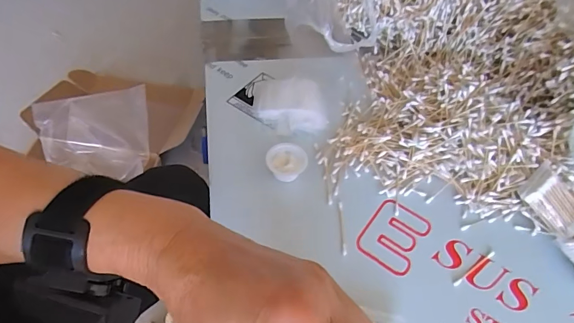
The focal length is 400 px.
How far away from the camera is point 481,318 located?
1.478ft

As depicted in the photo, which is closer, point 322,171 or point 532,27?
point 322,171

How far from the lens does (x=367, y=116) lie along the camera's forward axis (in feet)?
2.002

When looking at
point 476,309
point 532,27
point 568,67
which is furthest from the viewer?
point 532,27

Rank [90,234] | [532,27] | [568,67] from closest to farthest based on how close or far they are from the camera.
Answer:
[90,234], [568,67], [532,27]

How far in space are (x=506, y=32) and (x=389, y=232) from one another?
1.275ft

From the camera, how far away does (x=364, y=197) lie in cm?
53.3

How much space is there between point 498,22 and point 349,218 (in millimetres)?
408

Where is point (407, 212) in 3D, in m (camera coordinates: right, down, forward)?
(0.158, 0.066, 0.527)

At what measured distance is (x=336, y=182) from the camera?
543mm

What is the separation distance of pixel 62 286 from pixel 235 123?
0.408 meters

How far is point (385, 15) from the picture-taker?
659mm

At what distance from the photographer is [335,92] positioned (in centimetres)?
63.7

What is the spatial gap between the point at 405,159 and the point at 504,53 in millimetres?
259

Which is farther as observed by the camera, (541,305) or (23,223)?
(541,305)

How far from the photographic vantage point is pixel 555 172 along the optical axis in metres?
0.515

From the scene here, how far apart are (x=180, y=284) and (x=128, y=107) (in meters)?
0.947

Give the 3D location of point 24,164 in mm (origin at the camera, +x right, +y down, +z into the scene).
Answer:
(-154, 2, 236)

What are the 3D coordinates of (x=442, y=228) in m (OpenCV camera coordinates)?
(0.200, 0.086, 0.515)

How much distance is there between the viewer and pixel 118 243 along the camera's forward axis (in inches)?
8.12

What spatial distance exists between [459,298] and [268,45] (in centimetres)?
50.3

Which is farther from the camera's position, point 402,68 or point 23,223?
point 402,68

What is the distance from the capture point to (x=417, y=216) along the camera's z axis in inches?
20.66
